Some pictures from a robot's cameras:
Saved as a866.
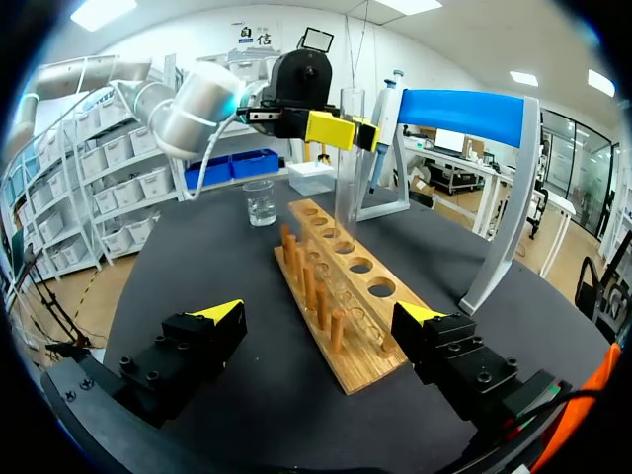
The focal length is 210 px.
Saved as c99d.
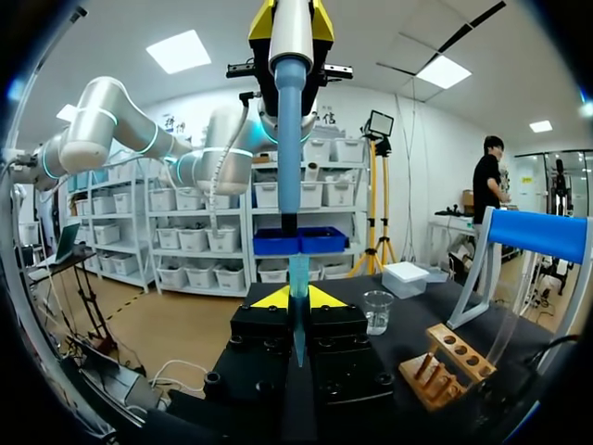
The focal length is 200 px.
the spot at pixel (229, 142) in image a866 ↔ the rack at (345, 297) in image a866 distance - 88.8 inches
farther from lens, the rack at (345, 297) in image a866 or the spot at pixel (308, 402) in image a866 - the rack at (345, 297) in image a866
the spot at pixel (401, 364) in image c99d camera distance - 8.8 inches
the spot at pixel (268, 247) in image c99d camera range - 69.3 inches
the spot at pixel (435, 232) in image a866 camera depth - 14.8 inches
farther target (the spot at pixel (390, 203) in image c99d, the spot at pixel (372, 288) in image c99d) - the spot at pixel (390, 203) in image c99d
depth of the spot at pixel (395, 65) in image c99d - 62.6 inches
